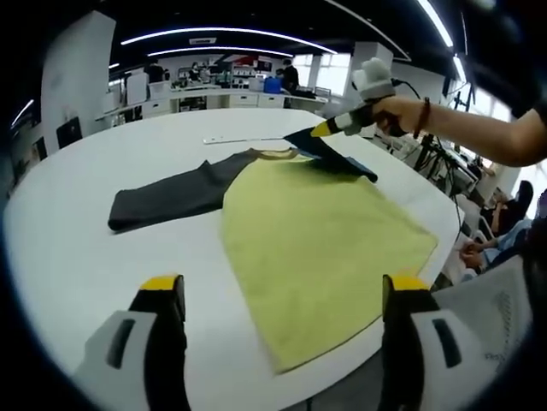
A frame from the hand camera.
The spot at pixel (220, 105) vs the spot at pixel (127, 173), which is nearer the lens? spot at pixel (127, 173)
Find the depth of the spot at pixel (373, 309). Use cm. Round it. 16
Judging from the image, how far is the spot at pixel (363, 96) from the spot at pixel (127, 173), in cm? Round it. 52
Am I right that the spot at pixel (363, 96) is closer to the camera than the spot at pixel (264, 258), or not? Nope.
